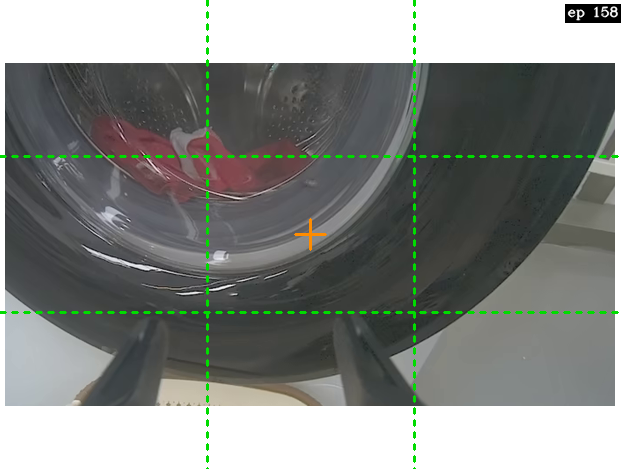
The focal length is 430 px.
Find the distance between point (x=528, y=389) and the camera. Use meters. about 0.848 m
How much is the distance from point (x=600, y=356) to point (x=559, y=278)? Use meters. about 0.302 m
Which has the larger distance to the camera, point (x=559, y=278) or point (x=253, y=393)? point (x=559, y=278)
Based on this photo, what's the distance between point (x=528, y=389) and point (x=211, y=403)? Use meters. about 0.643 m
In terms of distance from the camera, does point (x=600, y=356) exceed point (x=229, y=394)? yes
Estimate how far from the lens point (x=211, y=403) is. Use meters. about 0.506 m
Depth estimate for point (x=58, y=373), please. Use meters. about 0.471 m
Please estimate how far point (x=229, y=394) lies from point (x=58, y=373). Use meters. about 0.212 m
